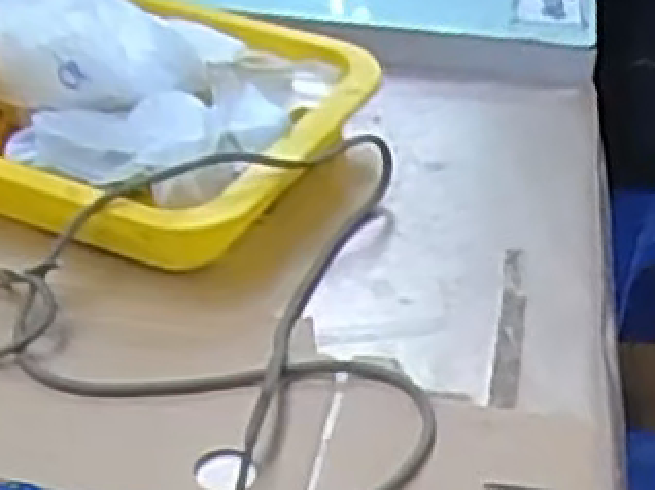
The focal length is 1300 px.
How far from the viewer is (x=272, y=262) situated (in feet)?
2.138

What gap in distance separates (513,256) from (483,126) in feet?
0.427

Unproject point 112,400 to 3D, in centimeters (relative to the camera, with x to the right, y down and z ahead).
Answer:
(-8.9, 6.4, 53.6)

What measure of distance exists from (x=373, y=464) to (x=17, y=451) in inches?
5.46

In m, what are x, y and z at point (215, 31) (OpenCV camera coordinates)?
(-0.060, -0.113, 0.709)

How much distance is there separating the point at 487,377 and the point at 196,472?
0.133 metres

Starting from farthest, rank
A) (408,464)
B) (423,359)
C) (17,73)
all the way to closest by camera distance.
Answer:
(17,73) → (423,359) → (408,464)

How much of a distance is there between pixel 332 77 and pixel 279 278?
0.144m

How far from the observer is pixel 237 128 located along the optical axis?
25.85 inches

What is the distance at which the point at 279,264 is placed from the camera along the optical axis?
64.9 centimetres

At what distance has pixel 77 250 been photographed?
0.622 metres

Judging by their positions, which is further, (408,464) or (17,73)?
(17,73)

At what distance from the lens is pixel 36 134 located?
634 mm

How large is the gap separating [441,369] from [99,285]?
0.167 m

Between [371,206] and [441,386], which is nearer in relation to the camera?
[441,386]

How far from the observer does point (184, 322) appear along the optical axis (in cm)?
59.0

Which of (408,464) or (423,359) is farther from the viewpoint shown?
(423,359)

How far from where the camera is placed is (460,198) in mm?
673

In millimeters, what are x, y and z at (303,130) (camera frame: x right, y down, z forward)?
(-12, -57, 663)

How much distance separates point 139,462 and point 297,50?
29.4cm

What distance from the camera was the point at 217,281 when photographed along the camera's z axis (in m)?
0.619

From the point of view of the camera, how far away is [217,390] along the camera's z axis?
0.545 m

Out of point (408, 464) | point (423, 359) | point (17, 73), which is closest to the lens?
point (408, 464)
